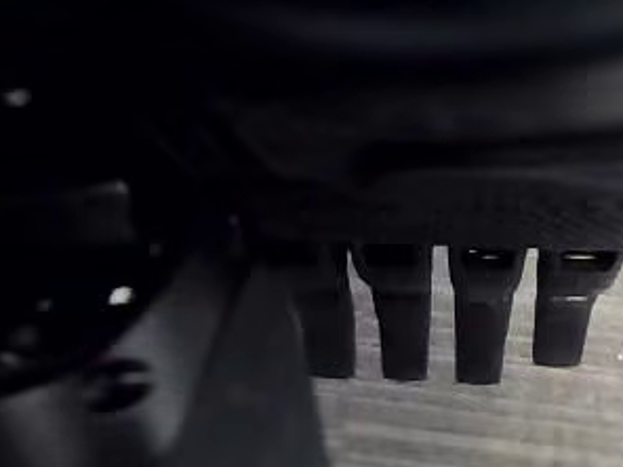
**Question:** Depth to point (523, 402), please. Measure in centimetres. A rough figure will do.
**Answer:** ~59cm

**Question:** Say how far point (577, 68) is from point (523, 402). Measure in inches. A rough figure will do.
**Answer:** ~23in

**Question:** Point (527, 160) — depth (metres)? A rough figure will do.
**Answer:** ~0.06m

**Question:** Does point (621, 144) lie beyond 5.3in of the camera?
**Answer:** No

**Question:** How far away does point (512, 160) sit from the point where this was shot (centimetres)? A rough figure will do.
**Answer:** ~6cm

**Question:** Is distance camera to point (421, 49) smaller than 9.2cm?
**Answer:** Yes

